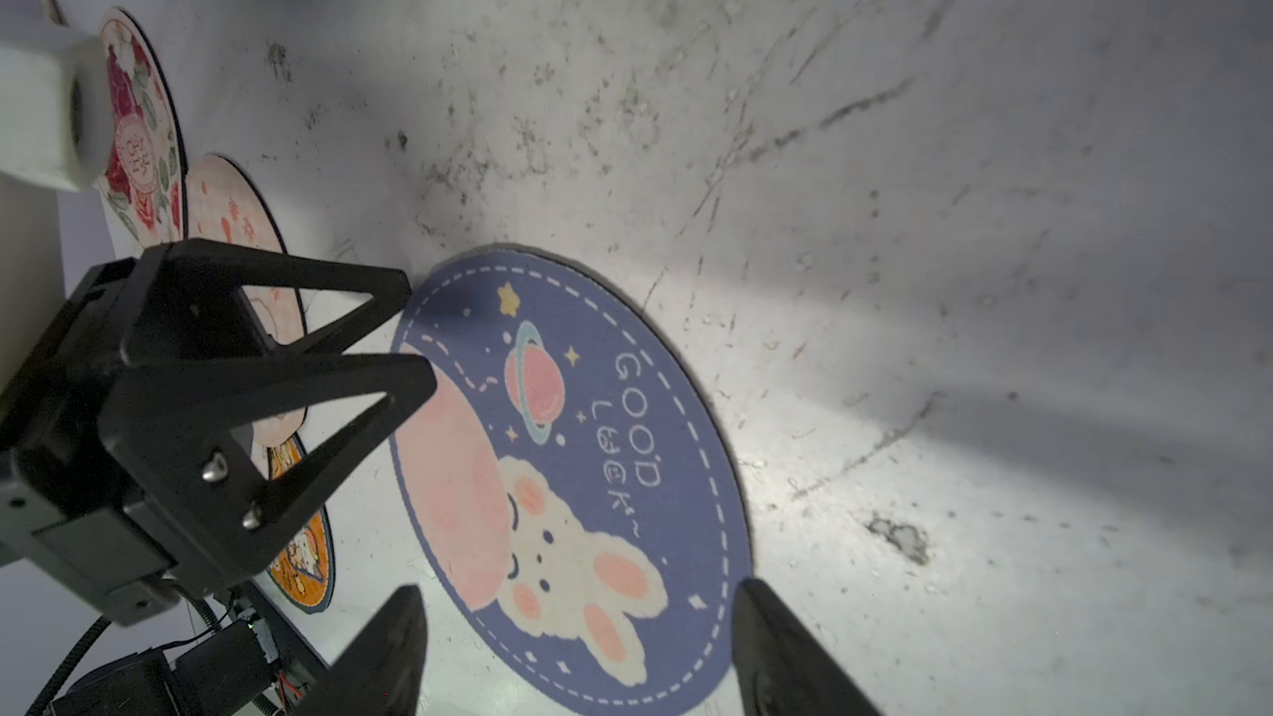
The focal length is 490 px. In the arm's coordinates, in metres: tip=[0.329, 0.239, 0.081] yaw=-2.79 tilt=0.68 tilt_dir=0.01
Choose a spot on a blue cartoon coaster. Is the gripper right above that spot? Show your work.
Blue cartoon coaster: pixel (566, 477)
Where the gripper would land: (712, 471)
Error right in the image ≈ -0.056 m
Error up in the image ≈ -0.021 m
Image right, in the arm's axes = (cos(yaw), sin(yaw)) = (cos(-2.79), sin(-2.79)) = (-0.939, -0.344)
Image up, in the arm's axes = (-sin(yaw), cos(yaw)) = (0.344, -0.939)
Move = error right × image right + error up × image up = -0.056 × (-0.939, -0.344) + (-0.021) × (0.344, -0.939) = (0.045, 0.039) m
Goal = tip + move = (0.329, 0.239) + (0.045, 0.039) = (0.374, 0.278) m
Distance to move = √(0.045² + 0.039²) = 0.060 m
Lined up (within 0.02 m)? 0.060 ≥ 0.02, so no
